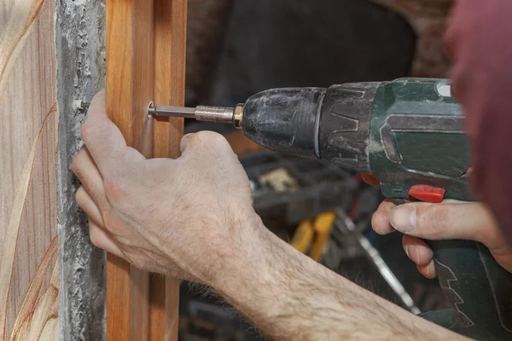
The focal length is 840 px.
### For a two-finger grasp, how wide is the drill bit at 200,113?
The span of the drill bit at 200,113 from edge to edge is 0.4 inches.

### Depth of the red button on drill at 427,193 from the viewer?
The red button on drill at 427,193 has a depth from the camera of 23.6 inches.

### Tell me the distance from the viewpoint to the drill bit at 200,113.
The camera is separated from the drill bit at 200,113 by 23.5 inches.

